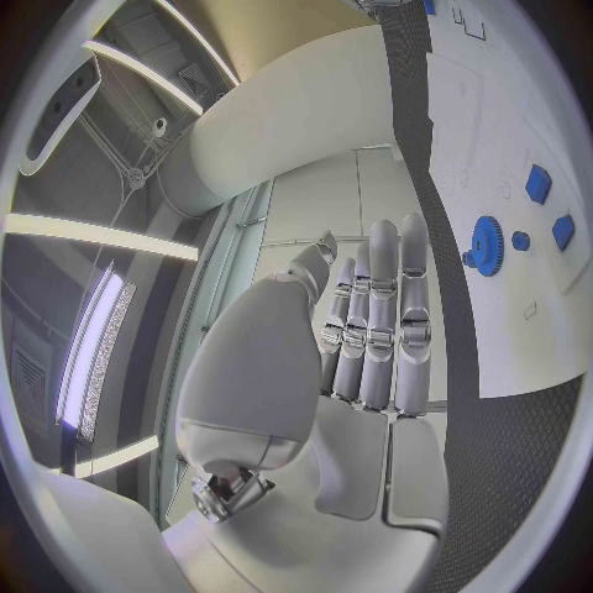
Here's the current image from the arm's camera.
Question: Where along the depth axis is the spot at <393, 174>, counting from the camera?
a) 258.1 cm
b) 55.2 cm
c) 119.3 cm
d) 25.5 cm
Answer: c)

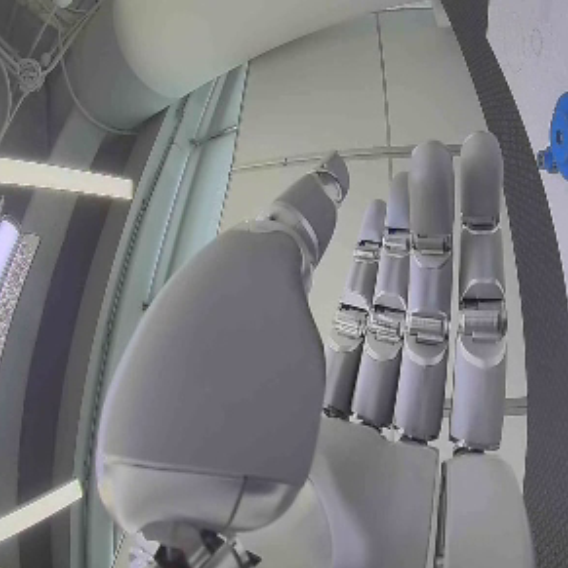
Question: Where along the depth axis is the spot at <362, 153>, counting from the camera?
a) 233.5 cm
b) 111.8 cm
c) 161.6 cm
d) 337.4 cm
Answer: b)

